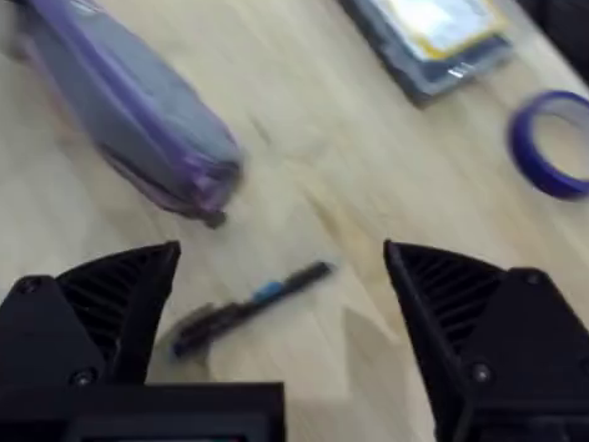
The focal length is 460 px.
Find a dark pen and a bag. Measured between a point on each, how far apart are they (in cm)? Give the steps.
Dark pen: pixel (247, 309), depth ≈ 33.4 cm
Bag: pixel (124, 99), depth ≈ 27.7 cm
Difference across the image ≈ 15.7 cm
Depth difference = 33.4 − 27.7 = 5.7 cm
Distance = √(difference across the image² + depth difference²) = √(15.7² + 5.7²) = 16.7 cm
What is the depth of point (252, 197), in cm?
36.6
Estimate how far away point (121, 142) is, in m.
0.30
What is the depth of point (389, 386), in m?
0.34
